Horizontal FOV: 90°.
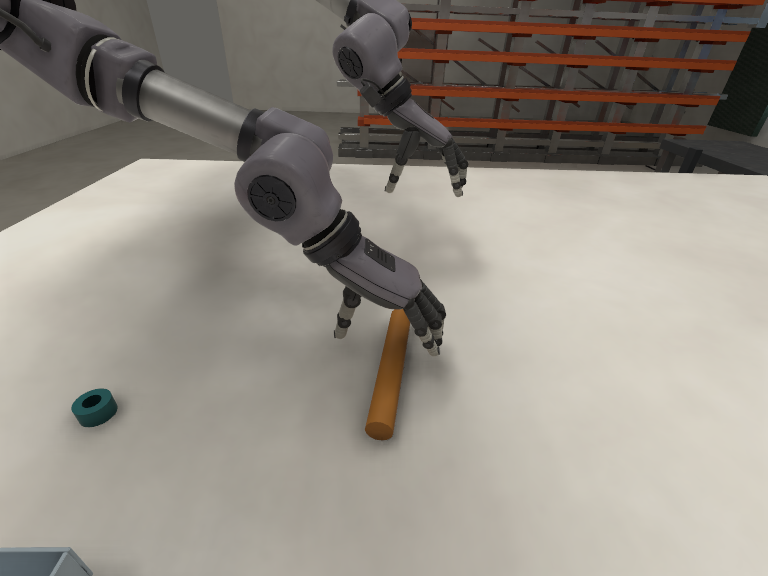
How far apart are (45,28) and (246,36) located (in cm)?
756.0

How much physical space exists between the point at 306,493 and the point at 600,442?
1.019ft

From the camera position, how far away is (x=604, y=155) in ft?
14.99

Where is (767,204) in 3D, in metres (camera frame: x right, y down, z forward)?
(1.071, -0.233, 1.071)

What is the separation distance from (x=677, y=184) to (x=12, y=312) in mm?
1639

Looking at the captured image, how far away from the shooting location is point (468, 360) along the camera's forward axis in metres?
0.51

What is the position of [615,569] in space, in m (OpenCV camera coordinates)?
(0.189, 0.229, 0.313)

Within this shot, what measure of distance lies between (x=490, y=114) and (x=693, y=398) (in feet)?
25.22

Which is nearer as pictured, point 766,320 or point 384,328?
point 384,328

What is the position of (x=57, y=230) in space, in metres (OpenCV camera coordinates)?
(-0.676, -0.119, 0.795)

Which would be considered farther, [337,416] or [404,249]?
[404,249]

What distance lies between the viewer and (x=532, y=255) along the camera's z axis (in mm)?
769

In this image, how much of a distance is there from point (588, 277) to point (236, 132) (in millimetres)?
628

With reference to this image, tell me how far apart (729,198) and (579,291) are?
834 millimetres

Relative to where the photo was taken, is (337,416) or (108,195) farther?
(108,195)

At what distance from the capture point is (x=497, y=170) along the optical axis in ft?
4.16

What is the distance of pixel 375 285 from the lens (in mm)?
388

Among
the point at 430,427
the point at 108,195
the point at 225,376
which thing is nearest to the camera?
the point at 430,427

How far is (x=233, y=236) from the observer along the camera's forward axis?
31.40 inches

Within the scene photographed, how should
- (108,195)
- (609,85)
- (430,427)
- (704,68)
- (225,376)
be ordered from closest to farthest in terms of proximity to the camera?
(430,427) < (225,376) < (108,195) < (704,68) < (609,85)

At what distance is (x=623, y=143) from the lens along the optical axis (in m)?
4.56

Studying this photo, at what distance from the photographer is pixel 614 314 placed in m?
0.61

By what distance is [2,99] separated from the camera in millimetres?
3985
